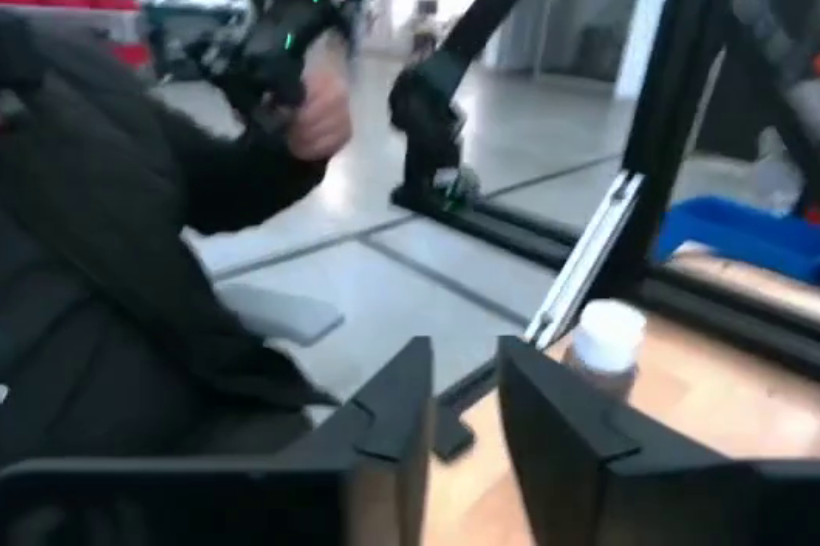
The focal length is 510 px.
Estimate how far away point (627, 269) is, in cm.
41.2
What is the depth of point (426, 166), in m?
0.562
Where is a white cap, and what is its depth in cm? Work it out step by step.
Position in the image: (608, 334)
Edges: (595, 372), (620, 302)
Size in the image = √((620 - 595)² + (372 - 302)²) = 74 px
Real size ≈ 3.4 cm
Distance from the camera = focal length · real size / size in the image = 510 · 3.4 / 74 = 23.4 cm
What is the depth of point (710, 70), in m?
0.340
